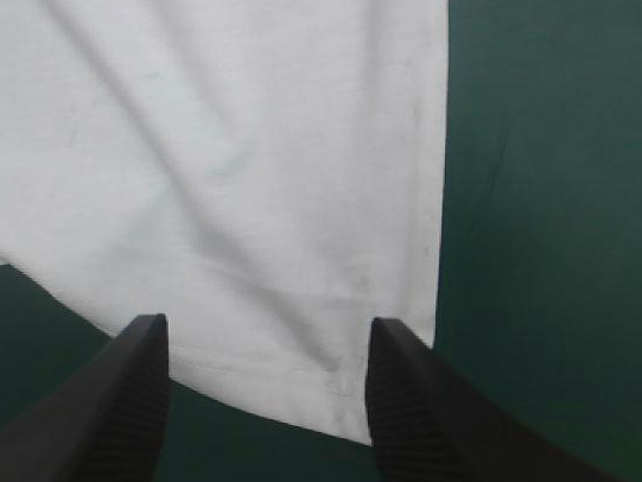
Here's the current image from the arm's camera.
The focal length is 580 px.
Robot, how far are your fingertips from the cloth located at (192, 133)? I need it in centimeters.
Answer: 11.9 centimeters
